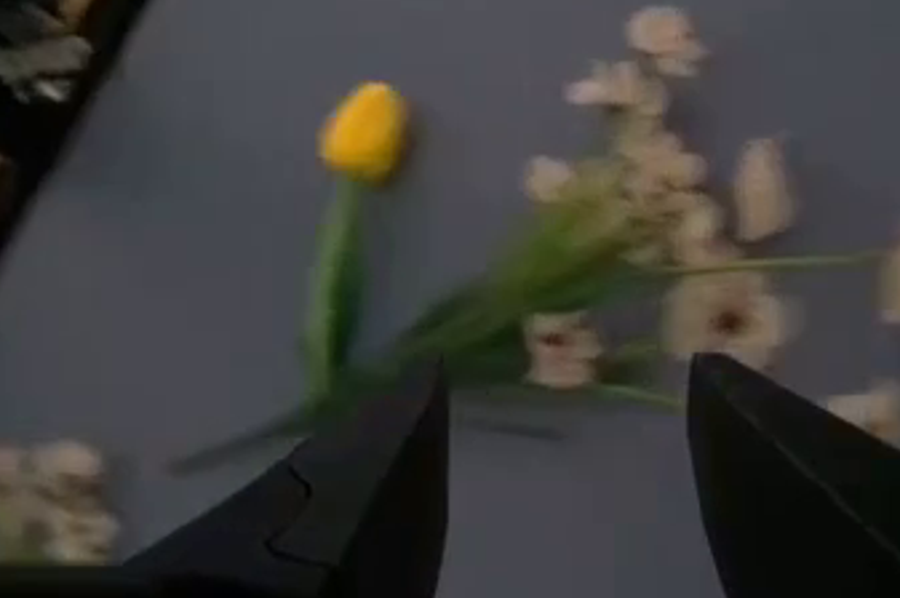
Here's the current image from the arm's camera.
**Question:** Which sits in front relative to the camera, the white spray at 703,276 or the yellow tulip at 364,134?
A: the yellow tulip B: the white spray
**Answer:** B

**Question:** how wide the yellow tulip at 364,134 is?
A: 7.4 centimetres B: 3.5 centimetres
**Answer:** B

